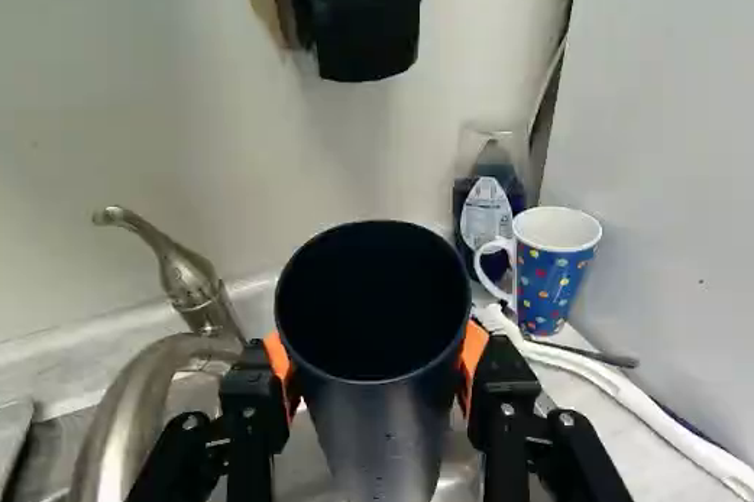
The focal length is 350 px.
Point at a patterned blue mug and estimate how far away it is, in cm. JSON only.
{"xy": [553, 278], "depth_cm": 36.1}
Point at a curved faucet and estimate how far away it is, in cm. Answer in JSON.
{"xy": [132, 427], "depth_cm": 17.4}
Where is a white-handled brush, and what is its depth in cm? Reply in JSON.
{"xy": [651, 417], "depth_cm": 31.8}
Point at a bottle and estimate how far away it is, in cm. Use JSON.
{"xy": [491, 206], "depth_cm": 40.4}
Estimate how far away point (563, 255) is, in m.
0.34
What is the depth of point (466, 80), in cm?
39.4
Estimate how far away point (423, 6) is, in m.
0.34
